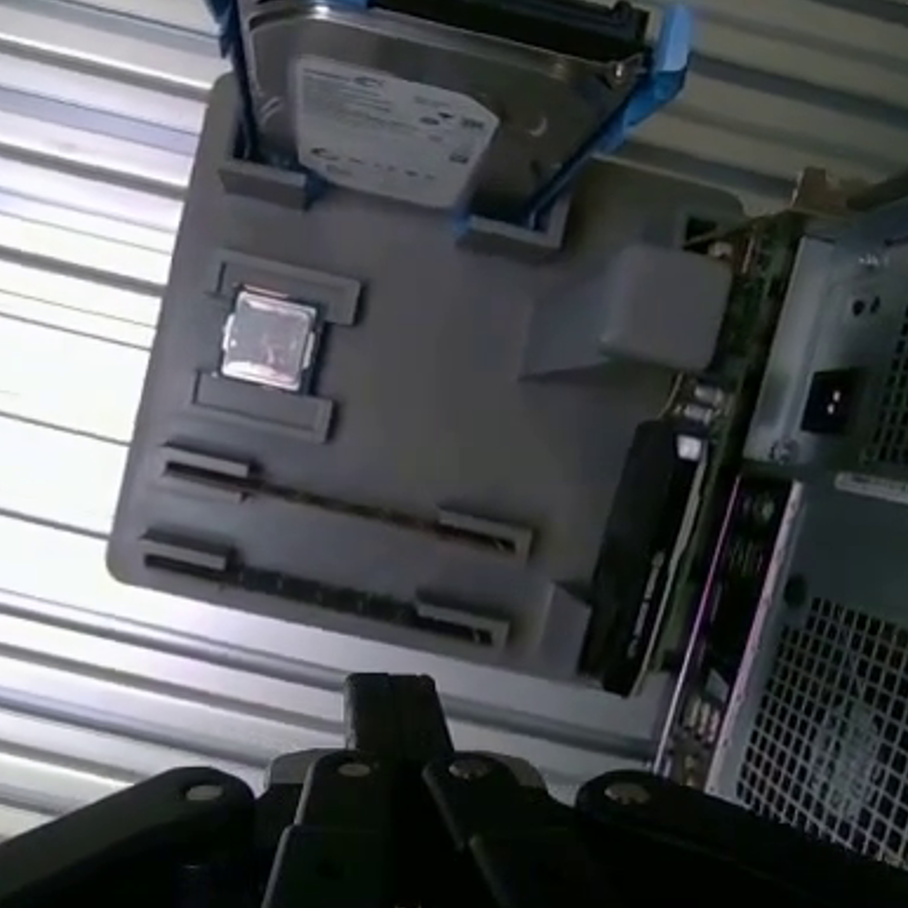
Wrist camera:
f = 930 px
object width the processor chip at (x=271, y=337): 36 mm
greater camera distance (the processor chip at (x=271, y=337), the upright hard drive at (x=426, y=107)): The processor chip
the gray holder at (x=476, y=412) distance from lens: 365 mm
